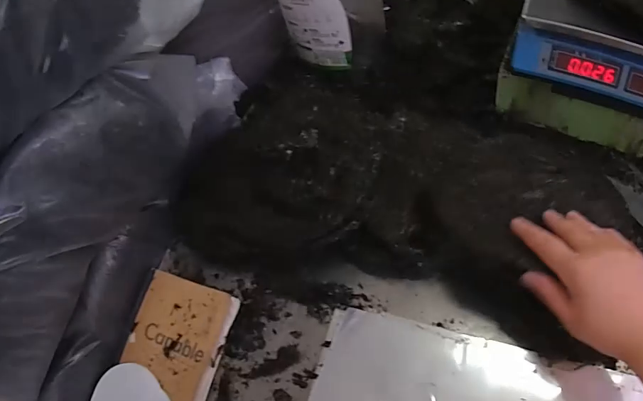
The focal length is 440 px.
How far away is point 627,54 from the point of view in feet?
1.180

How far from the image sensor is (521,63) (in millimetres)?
423

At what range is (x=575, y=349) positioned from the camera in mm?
361

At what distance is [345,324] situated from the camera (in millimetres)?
445

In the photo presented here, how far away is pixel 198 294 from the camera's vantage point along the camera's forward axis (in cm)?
50.5

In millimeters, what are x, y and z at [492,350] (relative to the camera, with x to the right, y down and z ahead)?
(164, 145, 385)

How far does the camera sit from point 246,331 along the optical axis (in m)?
0.483

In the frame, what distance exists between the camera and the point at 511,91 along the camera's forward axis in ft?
1.673

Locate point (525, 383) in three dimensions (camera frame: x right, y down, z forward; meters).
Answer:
(0.191, 0.173, 0.359)

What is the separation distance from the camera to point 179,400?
1.440 ft

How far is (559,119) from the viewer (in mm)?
501
